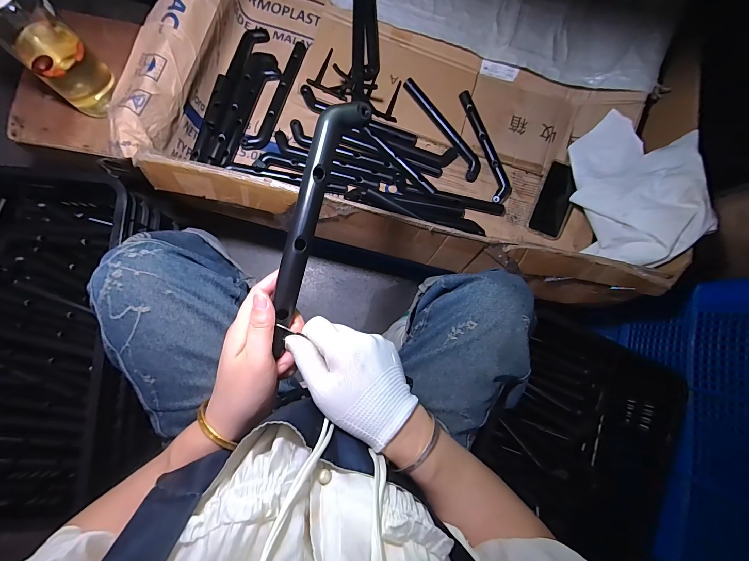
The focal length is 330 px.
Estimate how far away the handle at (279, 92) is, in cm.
64.6
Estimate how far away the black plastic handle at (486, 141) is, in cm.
69.8
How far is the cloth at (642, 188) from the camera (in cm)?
62.6
